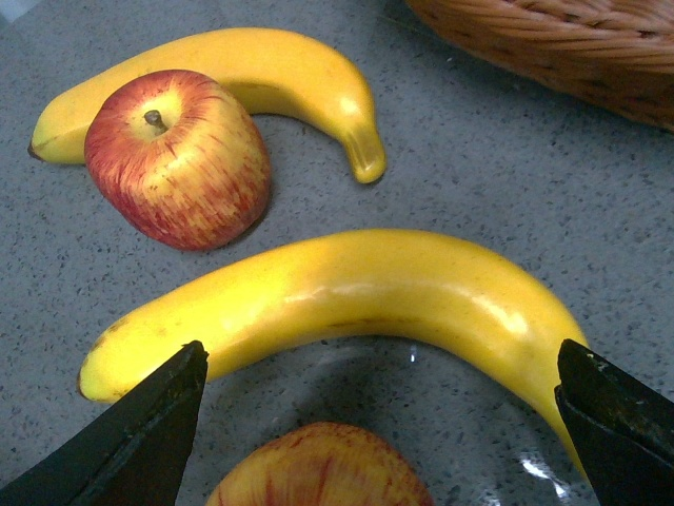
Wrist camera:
What's the depth of the apple at (x=176, y=157) in this frame?

15.0 centimeters from the camera.

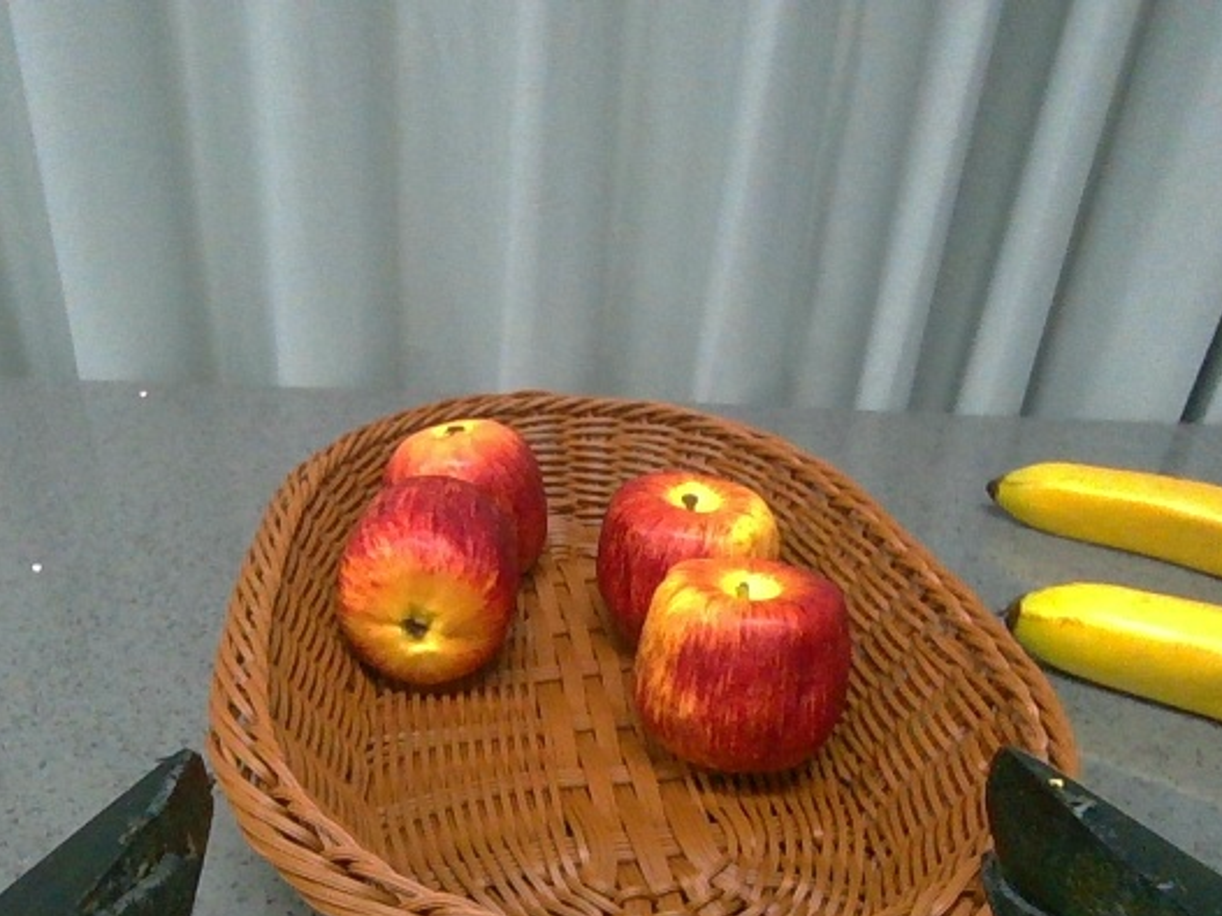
What's the depth of the apple at (x=745, y=638) in this frame?

27.1 centimeters from the camera.

